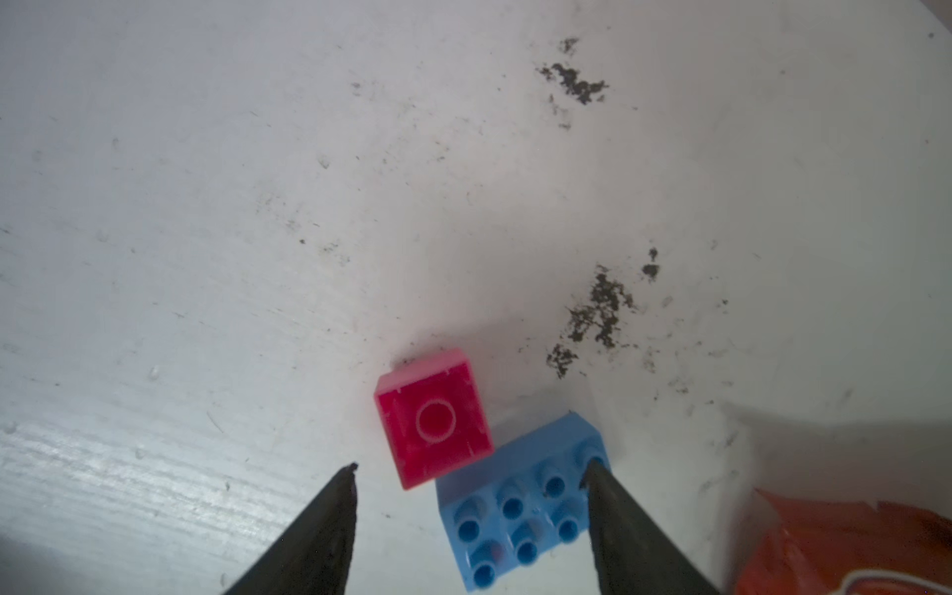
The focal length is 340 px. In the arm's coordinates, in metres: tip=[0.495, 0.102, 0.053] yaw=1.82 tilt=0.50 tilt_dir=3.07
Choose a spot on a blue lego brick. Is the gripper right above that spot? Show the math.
Blue lego brick: at (513, 503)
Spot straight below the gripper: (462, 454)
Error right in the picture ≈ 0.019 m
Error up in the picture ≈ -0.019 m
Picture right, in the arm's axes = (cos(yaw), sin(yaw)) = (cos(1.82), sin(1.82)) = (-0.247, 0.969)
Picture up, in the arm's axes = (-sin(yaw), cos(yaw)) = (-0.969, -0.247)
Move = error right · picture right + error up · picture up = 0.019 · (-0.247, 0.969) + (-0.019) · (-0.969, -0.247) = (0.014, 0.023) m
Goal = tip + move = (0.495, 0.102) + (0.014, 0.023) = (0.509, 0.125) m
Length of the move = √(0.014² + 0.023²) = 0.027 m
Lined up (within 0.02 m)? 0.027 ≥ 0.02, so no
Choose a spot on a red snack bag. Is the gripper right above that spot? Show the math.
Red snack bag: at (841, 548)
Spot straight below the gripper: (462, 454)
Error right in the picture ≈ 0.141 m
Error up in the picture ≈ -0.040 m
Picture right, in the arm's axes = (cos(yaw), sin(yaw)) = (cos(1.82), sin(1.82)) = (-0.247, 0.969)
Picture up, in the arm's axes = (-sin(yaw), cos(yaw)) = (-0.969, -0.247)
Move = error right · picture right + error up · picture up = 0.141 · (-0.247, 0.969) + (-0.040) · (-0.969, -0.247) = (0.004, 0.147) m
Goal = tip + move = (0.495, 0.102) + (0.004, 0.147) = (0.499, 0.249) m
Length of the move = √(0.004² + 0.147²) = 0.147 m
Lined up (within 0.02 m)? 0.147 ≥ 0.02, so no
